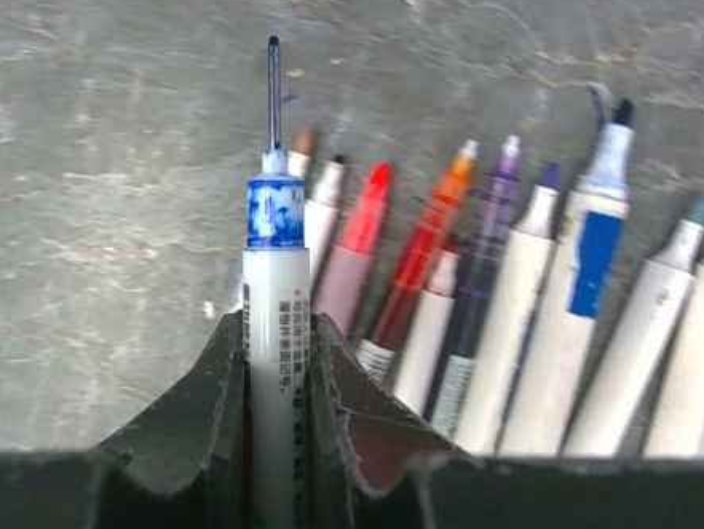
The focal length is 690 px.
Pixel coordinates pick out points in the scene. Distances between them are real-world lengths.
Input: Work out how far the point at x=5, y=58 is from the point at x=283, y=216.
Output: 143 mm.
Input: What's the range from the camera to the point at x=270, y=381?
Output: 109 mm.
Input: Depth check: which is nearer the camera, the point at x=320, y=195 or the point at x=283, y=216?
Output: The point at x=283, y=216.
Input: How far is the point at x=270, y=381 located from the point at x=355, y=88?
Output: 114 mm.
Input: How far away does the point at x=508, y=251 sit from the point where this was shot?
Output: 197 mm.
